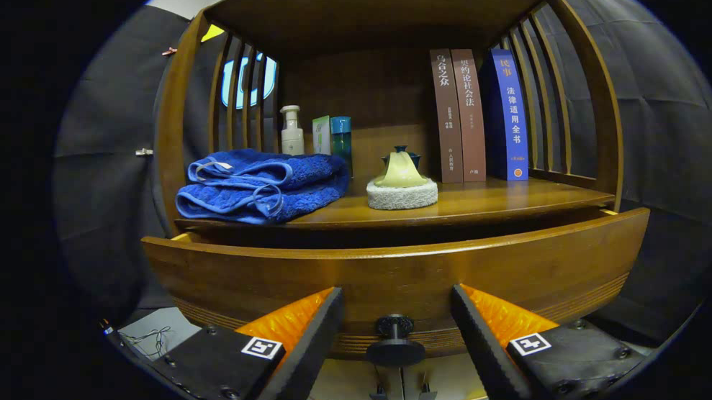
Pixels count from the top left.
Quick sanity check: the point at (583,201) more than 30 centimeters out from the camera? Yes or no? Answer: No
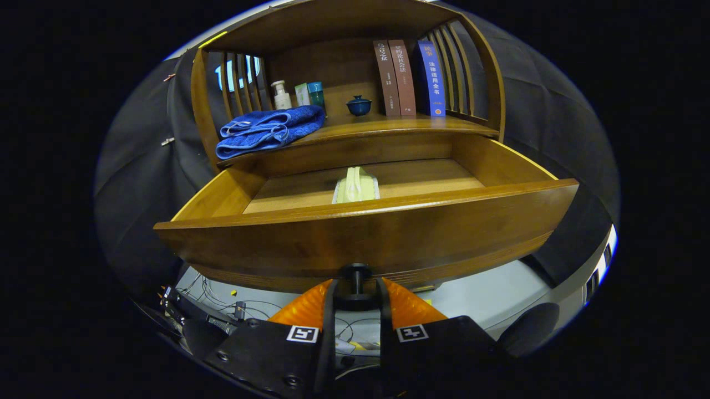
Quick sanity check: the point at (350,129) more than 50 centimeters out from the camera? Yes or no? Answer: No
